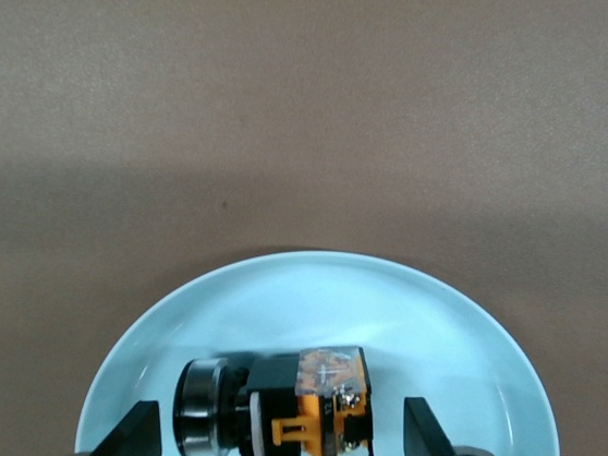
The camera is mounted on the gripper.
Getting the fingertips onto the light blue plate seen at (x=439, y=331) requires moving 0.061 m right, 0.030 m up and 0.003 m forward.
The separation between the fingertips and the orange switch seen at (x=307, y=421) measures 0.030 m.
